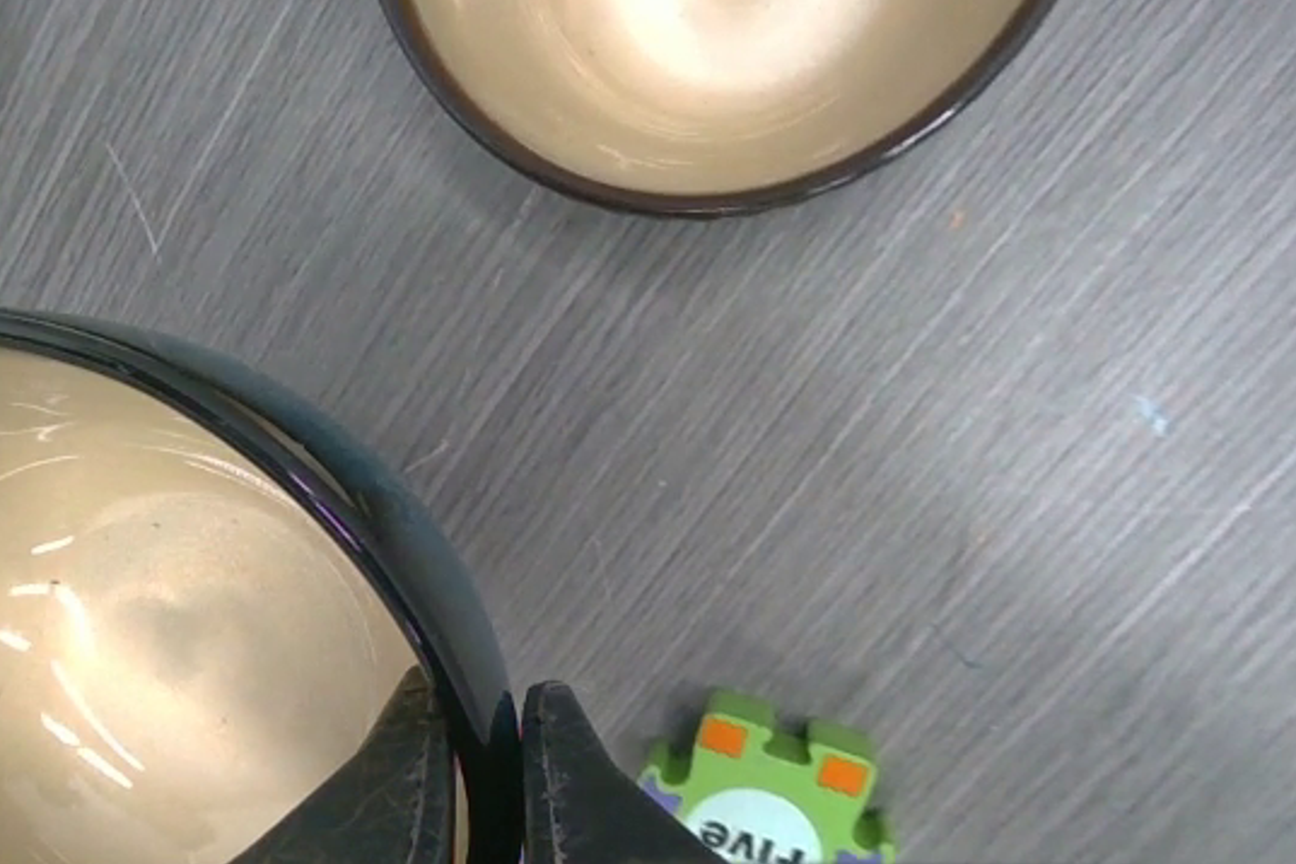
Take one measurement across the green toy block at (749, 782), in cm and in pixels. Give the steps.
Actual size ≈ 5.2 cm
Edges: (653, 752), (888, 826)
Apparent size = √((888 - 653)² + (826 - 752)²) = 246 px
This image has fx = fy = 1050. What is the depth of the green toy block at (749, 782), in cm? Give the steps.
Depth = focal length · actual size / apparent size = 1050 · 5.2 / 246 = 22.2 cm
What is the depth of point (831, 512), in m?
0.22
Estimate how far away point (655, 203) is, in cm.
16.2
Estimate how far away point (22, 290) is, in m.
0.26
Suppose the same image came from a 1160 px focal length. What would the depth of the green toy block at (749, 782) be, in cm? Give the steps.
Depth = focal length · actual size / apparent size = 1160 · 5.2 / 246 = 24.5 cm
